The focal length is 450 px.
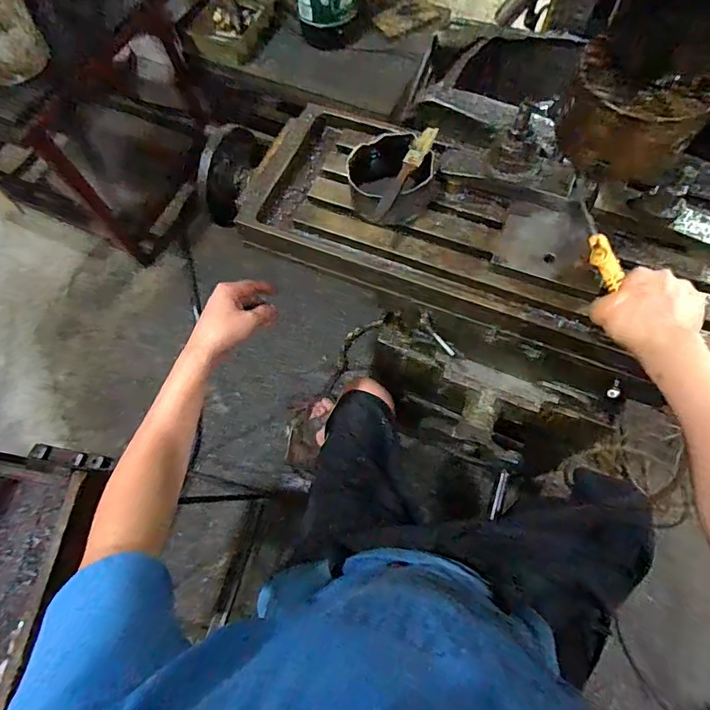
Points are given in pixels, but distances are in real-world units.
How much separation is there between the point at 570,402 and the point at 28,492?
2.613 feet

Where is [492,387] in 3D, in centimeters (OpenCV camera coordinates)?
(21.0, 5.0, 68.3)

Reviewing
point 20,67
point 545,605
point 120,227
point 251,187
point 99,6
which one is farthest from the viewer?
point 120,227

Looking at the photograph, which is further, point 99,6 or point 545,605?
point 99,6

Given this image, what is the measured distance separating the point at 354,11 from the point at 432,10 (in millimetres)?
245

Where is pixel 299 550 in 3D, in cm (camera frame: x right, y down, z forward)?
(-7.6, 26.7, 61.3)

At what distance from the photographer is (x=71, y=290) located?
1.634 meters

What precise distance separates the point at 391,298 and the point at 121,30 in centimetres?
134.5

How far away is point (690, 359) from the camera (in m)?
0.386

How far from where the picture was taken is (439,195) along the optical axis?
0.608 m

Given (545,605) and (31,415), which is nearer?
(545,605)

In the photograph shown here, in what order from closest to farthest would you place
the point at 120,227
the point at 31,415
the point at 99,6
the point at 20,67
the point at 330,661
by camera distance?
the point at 330,661, the point at 20,67, the point at 99,6, the point at 31,415, the point at 120,227

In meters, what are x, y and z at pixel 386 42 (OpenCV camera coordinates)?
(0.098, -0.964, 1.381)

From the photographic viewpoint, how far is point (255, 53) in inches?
53.11

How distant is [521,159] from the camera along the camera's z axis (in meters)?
0.524

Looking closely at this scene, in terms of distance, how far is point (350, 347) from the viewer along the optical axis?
1.489 metres

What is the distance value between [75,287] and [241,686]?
1723 mm

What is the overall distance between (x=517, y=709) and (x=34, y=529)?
2.189 feet

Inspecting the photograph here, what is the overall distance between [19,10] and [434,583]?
1377 mm

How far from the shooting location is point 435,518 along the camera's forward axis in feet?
2.165

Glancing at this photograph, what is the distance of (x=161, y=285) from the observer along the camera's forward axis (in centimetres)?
169.3

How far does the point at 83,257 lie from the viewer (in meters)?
1.662
